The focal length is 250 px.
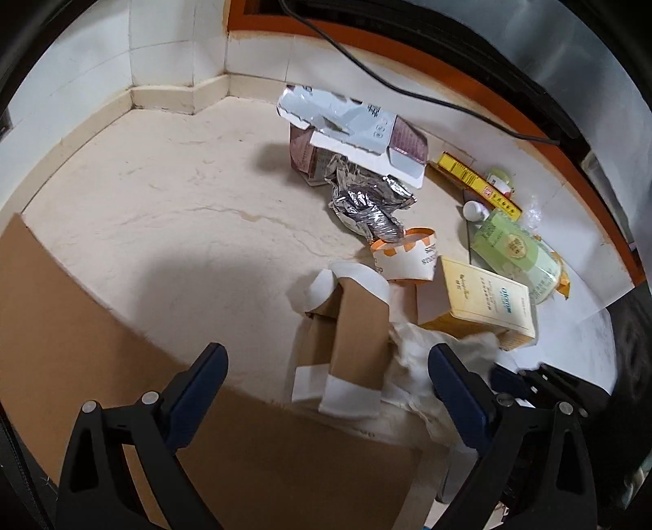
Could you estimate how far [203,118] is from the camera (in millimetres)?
265

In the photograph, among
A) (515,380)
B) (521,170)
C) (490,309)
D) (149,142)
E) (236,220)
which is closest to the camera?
(515,380)

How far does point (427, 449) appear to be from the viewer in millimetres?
132

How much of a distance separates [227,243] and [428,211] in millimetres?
209

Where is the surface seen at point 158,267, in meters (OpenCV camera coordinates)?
(-0.122, -0.007, 0.156)

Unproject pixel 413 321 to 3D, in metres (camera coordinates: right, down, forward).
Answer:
(0.068, 0.035, 0.182)

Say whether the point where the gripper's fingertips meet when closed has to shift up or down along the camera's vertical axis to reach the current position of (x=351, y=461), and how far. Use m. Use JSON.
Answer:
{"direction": "down", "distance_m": 0.072}

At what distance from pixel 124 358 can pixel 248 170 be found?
0.20m

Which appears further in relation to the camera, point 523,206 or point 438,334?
point 523,206

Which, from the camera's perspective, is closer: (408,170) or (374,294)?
(374,294)

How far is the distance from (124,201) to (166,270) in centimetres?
10.4

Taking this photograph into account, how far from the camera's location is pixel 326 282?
137 millimetres

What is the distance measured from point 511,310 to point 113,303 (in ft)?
0.99

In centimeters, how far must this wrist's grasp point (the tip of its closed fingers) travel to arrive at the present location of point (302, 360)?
2.9

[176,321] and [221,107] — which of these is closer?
[176,321]

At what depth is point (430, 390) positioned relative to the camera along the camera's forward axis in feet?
0.43

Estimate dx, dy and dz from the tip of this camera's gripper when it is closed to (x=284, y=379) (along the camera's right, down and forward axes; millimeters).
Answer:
(-24, 28, 11)

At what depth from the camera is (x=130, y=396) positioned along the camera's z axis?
0.10 metres

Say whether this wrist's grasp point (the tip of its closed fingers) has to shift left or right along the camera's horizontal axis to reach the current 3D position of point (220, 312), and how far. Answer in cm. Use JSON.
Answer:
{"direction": "left", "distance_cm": 6.8}

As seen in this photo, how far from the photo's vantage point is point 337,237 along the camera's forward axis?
0.20m

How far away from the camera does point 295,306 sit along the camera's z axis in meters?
0.17

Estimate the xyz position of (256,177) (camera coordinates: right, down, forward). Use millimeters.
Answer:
(-65, -95, 223)

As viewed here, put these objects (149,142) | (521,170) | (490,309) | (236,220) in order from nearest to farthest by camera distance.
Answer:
(490,309)
(236,220)
(149,142)
(521,170)

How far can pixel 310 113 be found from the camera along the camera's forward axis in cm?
14.4

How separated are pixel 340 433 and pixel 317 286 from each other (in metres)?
0.09

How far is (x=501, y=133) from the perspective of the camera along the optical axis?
9.34 inches

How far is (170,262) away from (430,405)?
0.20m
